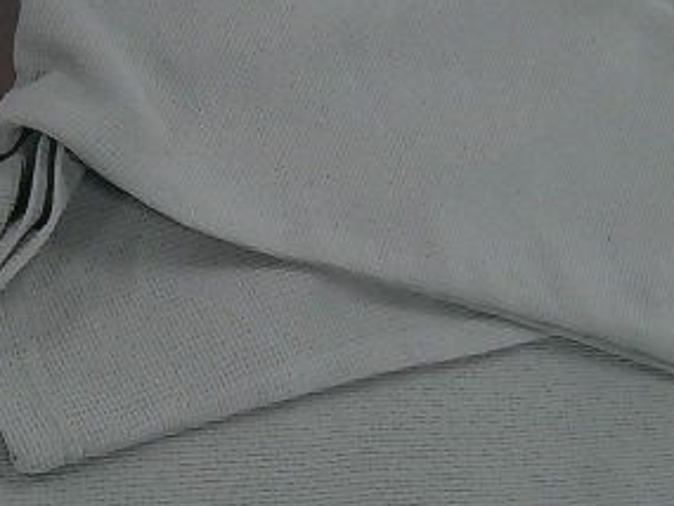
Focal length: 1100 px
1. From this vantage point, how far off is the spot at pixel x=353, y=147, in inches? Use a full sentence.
The spot at pixel x=353, y=147 is at a depth of 15.6 inches.
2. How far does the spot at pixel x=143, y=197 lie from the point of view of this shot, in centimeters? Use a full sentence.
The spot at pixel x=143, y=197 has a depth from the camera of 35.7 centimeters.
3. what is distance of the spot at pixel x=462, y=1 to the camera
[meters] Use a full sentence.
The spot at pixel x=462, y=1 appears at a camera distance of 0.430 meters.
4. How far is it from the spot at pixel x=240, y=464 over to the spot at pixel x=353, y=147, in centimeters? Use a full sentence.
The direct distance between the spot at pixel x=240, y=464 and the spot at pixel x=353, y=147 works out to 12.1 centimeters.
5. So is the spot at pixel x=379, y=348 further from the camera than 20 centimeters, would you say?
yes
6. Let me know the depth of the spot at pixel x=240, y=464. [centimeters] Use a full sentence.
From the lens, the spot at pixel x=240, y=464 is about 35.3 centimeters away.
